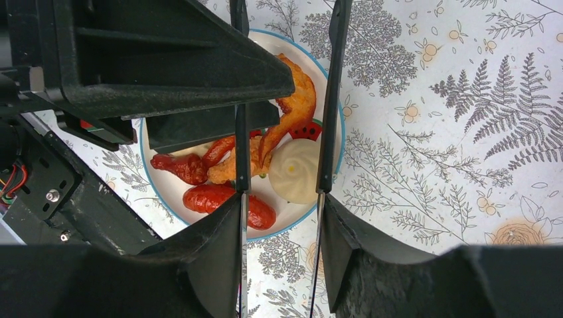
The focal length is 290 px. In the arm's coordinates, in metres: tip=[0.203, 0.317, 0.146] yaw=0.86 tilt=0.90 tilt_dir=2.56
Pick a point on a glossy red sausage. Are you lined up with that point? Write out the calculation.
Glossy red sausage: at (204, 198)
Going straight down, the gripper lands at: (302, 185)
Gap right in the image ≈ -0.095 m
Gap up in the image ≈ -0.014 m
Image right, in the arm's axes = (cos(yaw), sin(yaw)) = (cos(0.86), sin(0.86)) = (0.652, 0.758)
Image up, in the arm's axes = (-sin(yaw), cos(yaw)) = (-0.758, 0.652)
Move = gap right · image right + gap up · image up = -0.095 · (0.652, 0.758) + (-0.014) · (-0.758, 0.652) = (-0.051, -0.081) m
Goal = tip + move = (0.203, 0.317) + (-0.051, -0.081) = (0.152, 0.236) m
Length of the move = √((-0.051)² + (-0.081)²) = 0.096 m
Lined up (within 0.02 m)? 0.096 ≥ 0.02, so no
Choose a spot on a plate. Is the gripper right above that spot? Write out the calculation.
Plate: at (168, 187)
Going straight down, the gripper lands at: (302, 185)
Gap right in the image ≈ -0.139 m
Gap up in the image ≈ -0.005 m
Image right, in the arm's axes = (cos(yaw), sin(yaw)) = (cos(0.86), sin(0.86)) = (0.652, 0.758)
Image up, in the arm's axes = (-sin(yaw), cos(yaw)) = (-0.758, 0.652)
Move = gap right · image right + gap up · image up = -0.139 · (0.652, 0.758) + (-0.005) · (-0.758, 0.652) = (-0.087, -0.109) m
Goal = tip + move = (0.203, 0.317) + (-0.087, -0.109) = (0.116, 0.208) m
Length of the move = √((-0.087)² + (-0.109)²) = 0.139 m
Lined up (within 0.02 m)? 0.139 ≥ 0.02, so no
